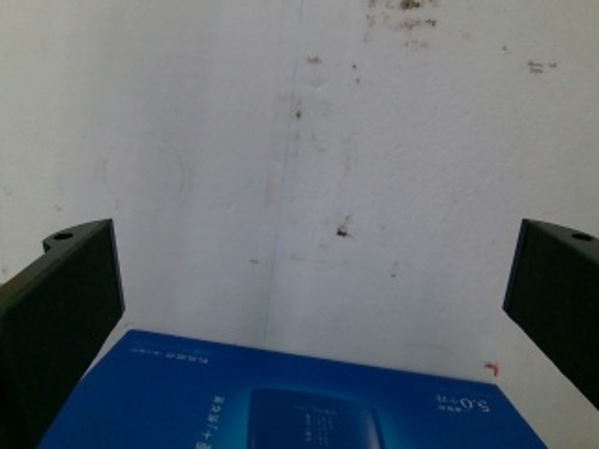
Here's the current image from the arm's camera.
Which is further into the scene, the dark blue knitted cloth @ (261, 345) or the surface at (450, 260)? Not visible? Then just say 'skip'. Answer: skip
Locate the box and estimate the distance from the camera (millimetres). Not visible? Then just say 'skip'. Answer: (292, 401), 215mm
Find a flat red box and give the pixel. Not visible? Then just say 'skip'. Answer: skip
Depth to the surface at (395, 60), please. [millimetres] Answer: 236mm
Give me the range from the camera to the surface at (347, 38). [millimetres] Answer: 233mm
